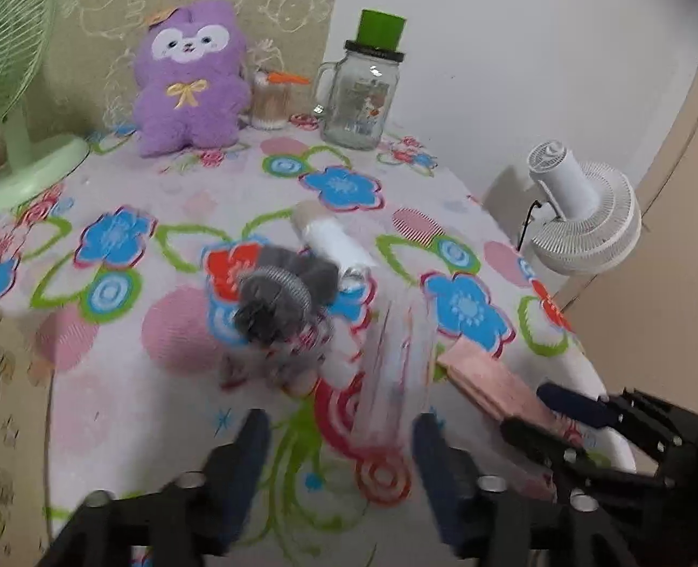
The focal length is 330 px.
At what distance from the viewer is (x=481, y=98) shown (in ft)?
1.721

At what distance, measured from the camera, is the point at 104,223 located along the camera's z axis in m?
0.225

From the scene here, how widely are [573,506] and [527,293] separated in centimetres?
25.4

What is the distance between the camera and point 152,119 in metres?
0.286

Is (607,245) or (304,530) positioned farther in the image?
(607,245)

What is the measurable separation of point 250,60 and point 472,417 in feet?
1.641

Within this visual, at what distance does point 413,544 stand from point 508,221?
83.8cm

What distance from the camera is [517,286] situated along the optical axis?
0.925 feet

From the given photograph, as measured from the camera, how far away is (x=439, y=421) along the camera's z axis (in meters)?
0.171

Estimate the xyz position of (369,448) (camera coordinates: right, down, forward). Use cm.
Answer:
(1.1, 8.3, 15.3)

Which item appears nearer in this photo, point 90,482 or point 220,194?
point 90,482

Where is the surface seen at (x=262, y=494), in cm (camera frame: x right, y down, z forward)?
(-4.0, 9.6, 12.6)

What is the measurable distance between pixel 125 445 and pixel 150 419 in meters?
0.020

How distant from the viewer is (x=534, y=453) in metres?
0.136

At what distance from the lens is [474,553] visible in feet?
0.181

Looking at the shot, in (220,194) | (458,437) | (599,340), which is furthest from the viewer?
(599,340)

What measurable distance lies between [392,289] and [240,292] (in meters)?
0.111

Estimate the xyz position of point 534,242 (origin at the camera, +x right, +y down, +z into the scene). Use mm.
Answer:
(390, -100, 622)

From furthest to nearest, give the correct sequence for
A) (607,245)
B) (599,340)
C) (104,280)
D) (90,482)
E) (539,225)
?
(599,340), (539,225), (607,245), (104,280), (90,482)

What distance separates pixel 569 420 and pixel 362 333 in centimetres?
17.0

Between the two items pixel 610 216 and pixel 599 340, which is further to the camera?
pixel 599 340

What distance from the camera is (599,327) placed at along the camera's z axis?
0.946m

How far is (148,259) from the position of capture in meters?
0.207
